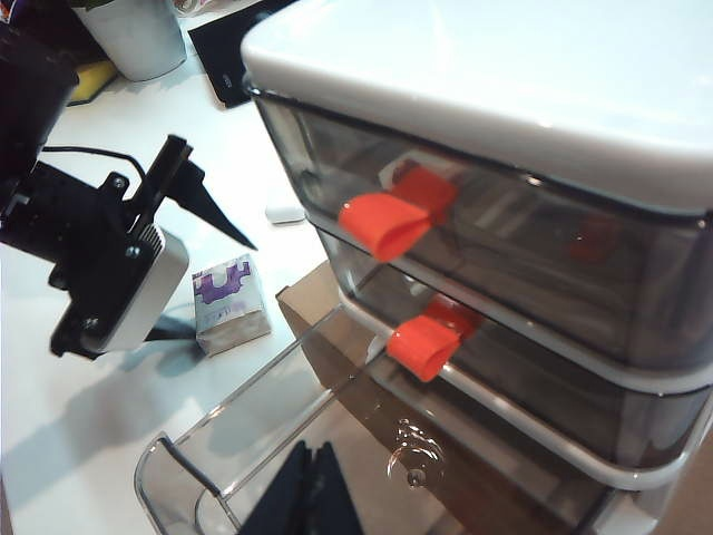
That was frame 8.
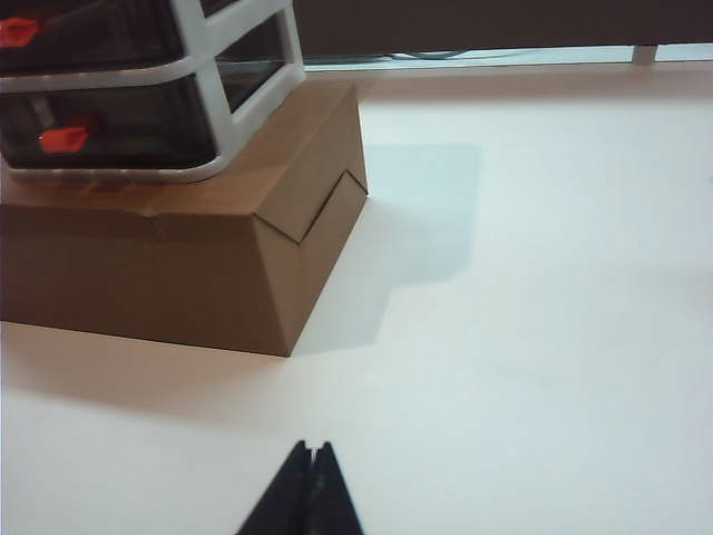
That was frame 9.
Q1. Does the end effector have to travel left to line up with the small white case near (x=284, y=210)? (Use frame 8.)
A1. yes

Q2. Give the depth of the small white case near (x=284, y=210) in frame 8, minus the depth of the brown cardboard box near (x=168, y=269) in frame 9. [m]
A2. 0.229 m

